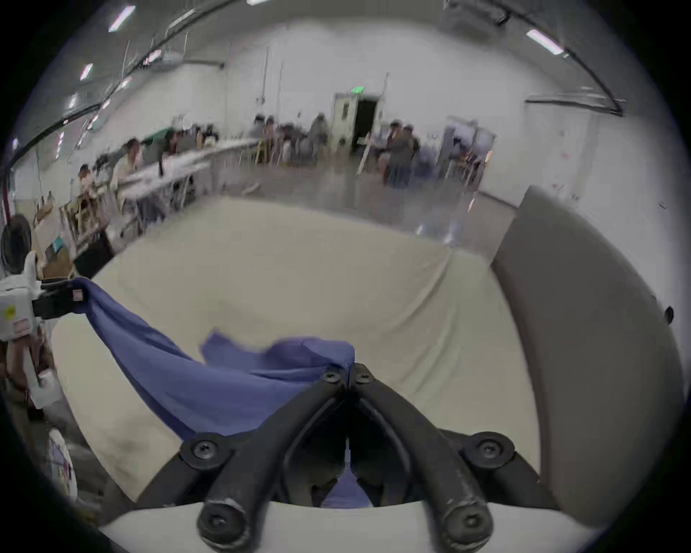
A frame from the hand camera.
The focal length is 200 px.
### What's the depth to the point at column 281, row 218 (cm)? No need to be exact.
~104 centimetres

### Using depth, how far is the point at column 439, row 124 from the point at column 281, row 218 (cm)? No need to be exact.
~639 centimetres

### At what distance from the camera does the point at column 439, row 124 appear (cm)? No need to be exact.
~461 centimetres

### Which is further into the scene, the point at column 494, row 162 or the point at column 400, row 148?
the point at column 494, row 162

### How far apart, point to point, are the point at column 306, row 252 and the point at column 236, row 177 (cm)? No need to be exact.
~364 centimetres

### From the camera, how far is the point at column 296, row 139 (cm)? No need to be exact.
~366 centimetres

### the depth at the point at column 306, row 252 (cm)? No need to be exact.
~84 centimetres

### need distance the point at column 296, row 139 to the point at column 400, row 148
Answer in cm. No need to be exact.
~218 centimetres

